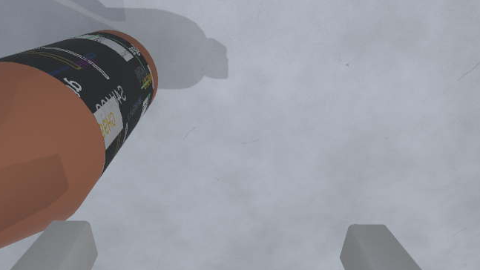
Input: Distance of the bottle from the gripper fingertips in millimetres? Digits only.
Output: 60
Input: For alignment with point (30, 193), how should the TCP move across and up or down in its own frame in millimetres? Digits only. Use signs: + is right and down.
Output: (-53, -7)
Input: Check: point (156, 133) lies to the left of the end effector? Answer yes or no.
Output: Yes
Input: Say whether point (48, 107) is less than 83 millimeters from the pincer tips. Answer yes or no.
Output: Yes
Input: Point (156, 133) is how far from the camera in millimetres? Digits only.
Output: 231
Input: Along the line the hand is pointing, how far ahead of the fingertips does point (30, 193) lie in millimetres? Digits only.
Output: 12
